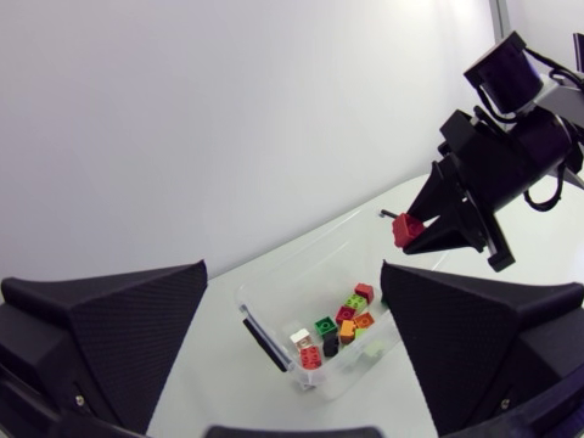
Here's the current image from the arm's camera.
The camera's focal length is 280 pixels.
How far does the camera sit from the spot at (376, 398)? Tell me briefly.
It's roughly 35.2 cm from the lens.
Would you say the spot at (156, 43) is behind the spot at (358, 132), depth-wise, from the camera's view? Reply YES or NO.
NO.
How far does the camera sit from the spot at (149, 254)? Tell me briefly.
Roughly 59.4 cm from the viewpoint.
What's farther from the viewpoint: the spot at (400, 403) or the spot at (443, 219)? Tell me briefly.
It would be the spot at (400, 403).
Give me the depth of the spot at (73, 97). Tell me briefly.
About 37.7 cm from the camera.
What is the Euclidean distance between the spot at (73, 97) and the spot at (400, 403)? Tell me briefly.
I get 79.2 cm.
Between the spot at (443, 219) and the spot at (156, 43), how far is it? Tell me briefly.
About 56.5 cm apart.
